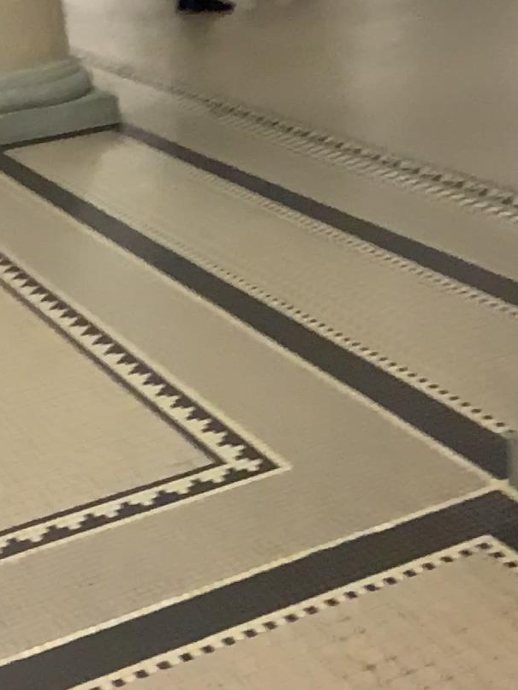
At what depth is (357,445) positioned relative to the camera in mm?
2882

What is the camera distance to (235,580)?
2443 mm

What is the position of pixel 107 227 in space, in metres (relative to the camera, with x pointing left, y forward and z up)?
(0.49, 4.39, 0.38)

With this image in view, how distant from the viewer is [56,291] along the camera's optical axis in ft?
12.7

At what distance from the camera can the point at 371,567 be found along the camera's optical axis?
2.45 m

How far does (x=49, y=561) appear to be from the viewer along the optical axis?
8.39ft

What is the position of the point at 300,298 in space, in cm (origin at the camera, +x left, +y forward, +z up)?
(-11, 369, 13)

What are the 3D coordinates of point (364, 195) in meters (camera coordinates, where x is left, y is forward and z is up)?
(-0.35, 4.51, 0.50)

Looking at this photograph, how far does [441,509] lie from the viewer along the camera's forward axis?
2.61 meters

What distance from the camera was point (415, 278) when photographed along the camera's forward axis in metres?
3.77

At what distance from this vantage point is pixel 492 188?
446 cm

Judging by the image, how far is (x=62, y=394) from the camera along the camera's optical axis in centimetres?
325
